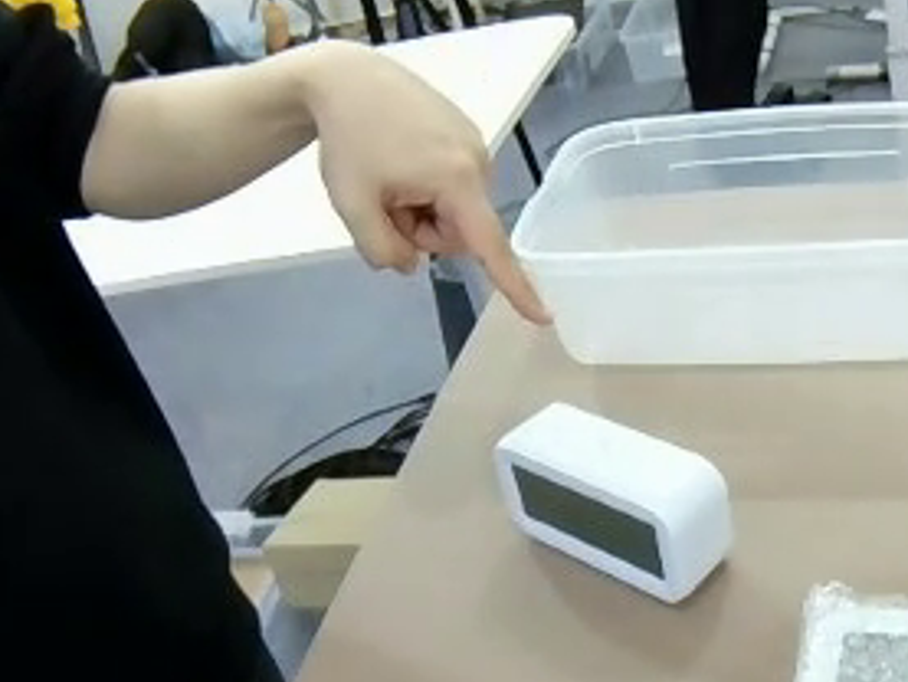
* **the clock at [631, 503] observed depth (cm):** 60.8
* **the clock at [631, 503] est. width (cm):** 8.0
* **the clock at [631, 503] size along longest axis (cm):** 14.0
